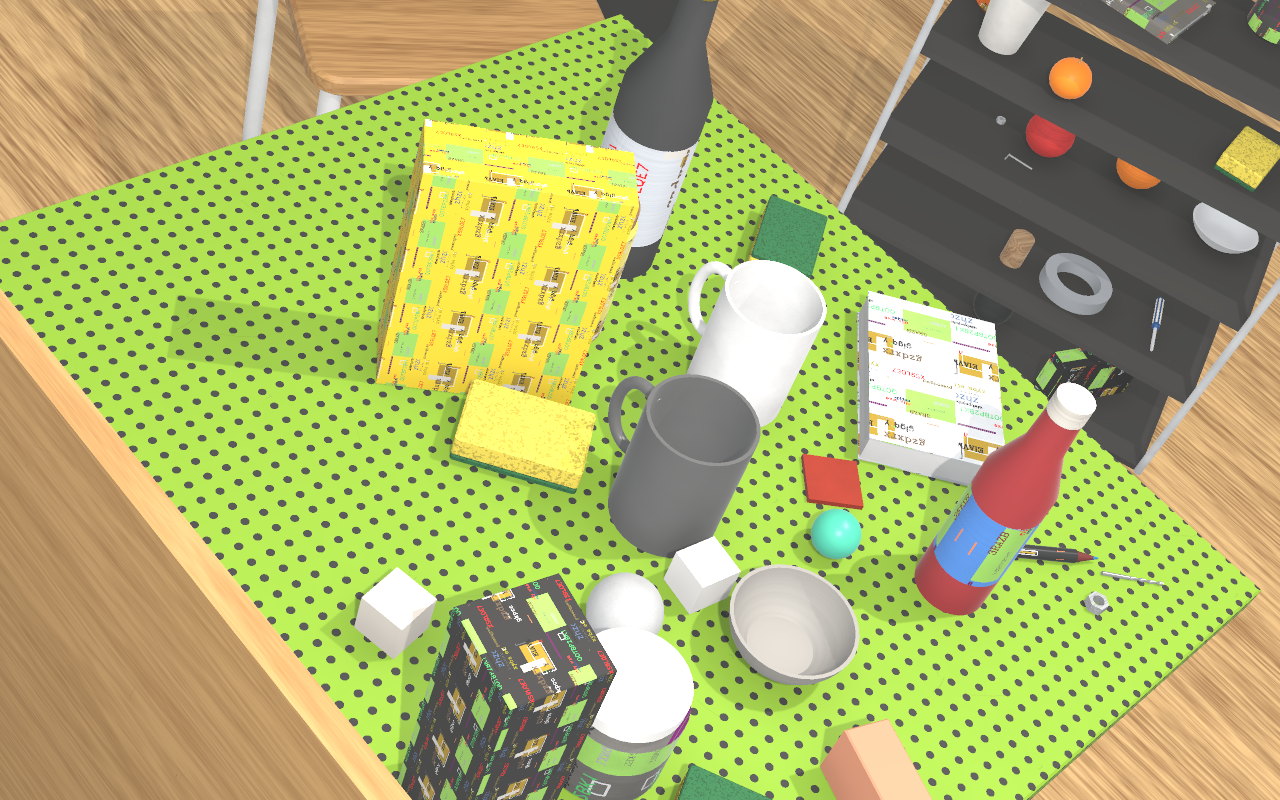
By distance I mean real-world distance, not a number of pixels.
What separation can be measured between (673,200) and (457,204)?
0.293 meters

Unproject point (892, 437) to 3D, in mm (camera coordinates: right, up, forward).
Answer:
(211, -31, 1424)

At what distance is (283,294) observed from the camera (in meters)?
1.389

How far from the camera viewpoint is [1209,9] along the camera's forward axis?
2419mm

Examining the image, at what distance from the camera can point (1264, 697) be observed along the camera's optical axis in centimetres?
250.6

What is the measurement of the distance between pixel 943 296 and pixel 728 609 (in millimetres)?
1695

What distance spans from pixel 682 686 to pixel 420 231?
378mm

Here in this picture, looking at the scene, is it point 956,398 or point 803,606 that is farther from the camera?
point 956,398

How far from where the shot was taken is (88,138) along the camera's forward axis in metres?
2.624

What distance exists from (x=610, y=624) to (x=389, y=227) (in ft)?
1.475

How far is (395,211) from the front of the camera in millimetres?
1487

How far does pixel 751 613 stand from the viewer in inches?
50.76

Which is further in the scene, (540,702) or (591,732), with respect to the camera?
(591,732)

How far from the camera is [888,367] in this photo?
1.479m

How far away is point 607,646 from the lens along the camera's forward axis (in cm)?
113.0

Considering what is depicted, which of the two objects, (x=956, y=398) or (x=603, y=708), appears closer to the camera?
(x=603, y=708)

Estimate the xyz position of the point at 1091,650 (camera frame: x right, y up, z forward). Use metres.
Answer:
(0.362, -0.201, 1.366)
